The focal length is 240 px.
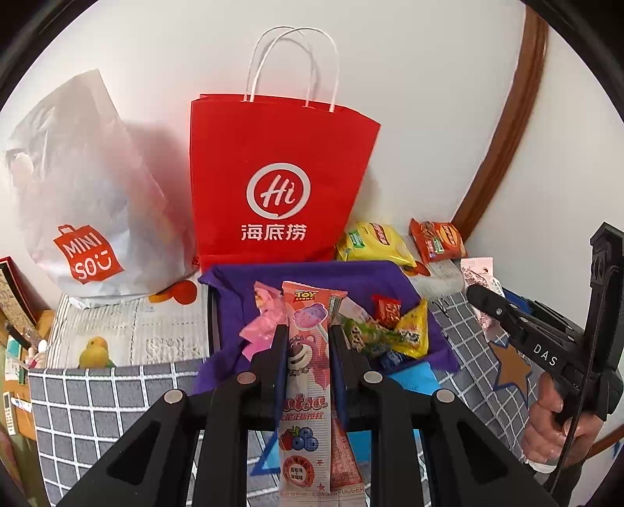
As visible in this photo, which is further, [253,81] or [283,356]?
[253,81]

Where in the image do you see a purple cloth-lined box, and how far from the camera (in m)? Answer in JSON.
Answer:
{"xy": [234, 281], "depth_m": 0.354}

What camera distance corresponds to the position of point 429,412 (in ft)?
0.202

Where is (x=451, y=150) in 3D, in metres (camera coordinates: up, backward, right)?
(0.287, -0.440, 0.341)

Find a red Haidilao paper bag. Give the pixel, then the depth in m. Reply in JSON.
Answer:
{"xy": [273, 183], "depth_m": 0.287}

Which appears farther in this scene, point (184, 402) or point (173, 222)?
point (173, 222)

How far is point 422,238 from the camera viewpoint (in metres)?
0.542

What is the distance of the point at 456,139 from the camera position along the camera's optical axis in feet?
1.376

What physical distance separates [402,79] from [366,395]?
463 millimetres

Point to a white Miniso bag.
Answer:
(78, 203)

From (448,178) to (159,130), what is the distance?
24.84 inches

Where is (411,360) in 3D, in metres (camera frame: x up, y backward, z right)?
(-0.130, -0.309, 0.151)

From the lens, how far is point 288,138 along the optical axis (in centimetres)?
24.6

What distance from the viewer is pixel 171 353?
26.2cm

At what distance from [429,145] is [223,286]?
19.33 inches

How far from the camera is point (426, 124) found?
14.85 inches

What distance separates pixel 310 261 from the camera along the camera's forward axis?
0.398m

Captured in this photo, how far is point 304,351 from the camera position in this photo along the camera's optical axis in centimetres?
10.3

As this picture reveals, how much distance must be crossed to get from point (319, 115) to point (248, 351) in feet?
0.944

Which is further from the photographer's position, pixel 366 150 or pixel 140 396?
pixel 366 150
